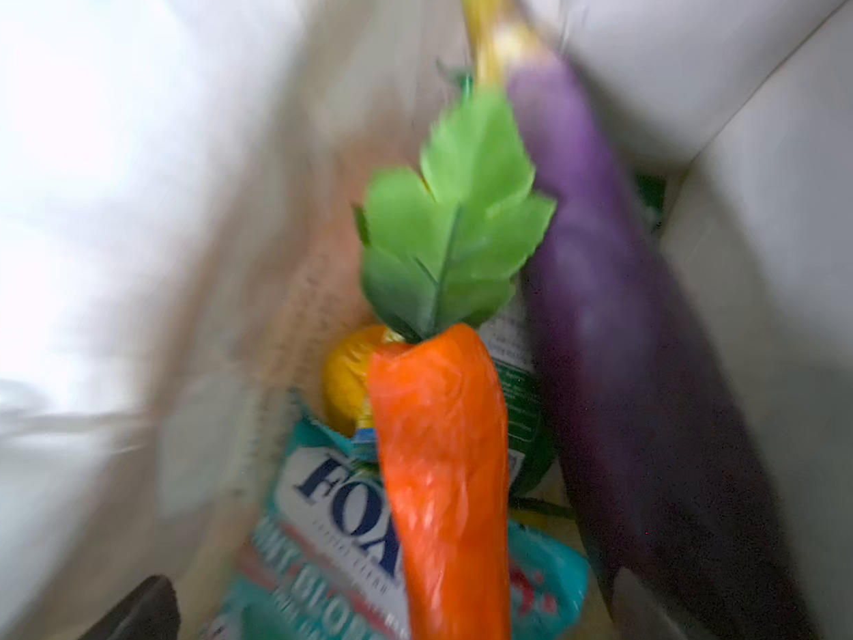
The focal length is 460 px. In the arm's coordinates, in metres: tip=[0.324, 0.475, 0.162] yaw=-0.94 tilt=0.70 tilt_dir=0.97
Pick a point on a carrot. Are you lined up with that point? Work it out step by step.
Carrot: pixel (449, 503)
Spot straight below the gripper: (410, 566)
Offset right in the picture ≈ 0.010 m
Offset up in the picture ≈ 0.015 m
Picture right, in the arm's axes = (cos(yaw), sin(yaw)) = (cos(-0.94), sin(-0.94)) = (0.590, -0.808)
Picture up, in the arm's axes = (-sin(yaw), cos(yaw)) = (0.808, 0.590)
Move = offset right × picture right + offset up × picture up = 0.010 × (0.590, -0.808) + 0.015 × (0.808, 0.590) = (0.018, 0.001) m
Goal = tip + move = (0.324, 0.475) + (0.018, 0.001) = (0.342, 0.476) m
Distance to move = √(0.018² + 0.001²) = 0.018 m
Lined up (within 0.02 m)? 0.018 < 0.02, so yes
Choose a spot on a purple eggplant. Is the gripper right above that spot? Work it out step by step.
Purple eggplant: pixel (633, 390)
Spot straight below the gripper: (410, 566)
Offset right in the picture ≈ 0.056 m
Offset up in the picture ≈ 0.042 m
Picture right, in the arm's axes = (cos(yaw), sin(yaw)) = (cos(-0.94), sin(-0.94)) = (0.590, -0.808)
Picture up, in the arm's axes = (-sin(yaw), cos(yaw)) = (0.808, 0.590)
Move = offset right × picture right + offset up × picture up = 0.056 × (0.590, -0.808) + 0.042 × (0.808, 0.590) = (0.067, -0.020) m
Goal = tip + move = (0.324, 0.475) + (0.067, -0.020) = (0.391, 0.455) m
Distance to move = √(0.067² + (-0.020)²) = 0.070 m
Lined up (within 0.02 m)? 0.070 ≥ 0.02, so no
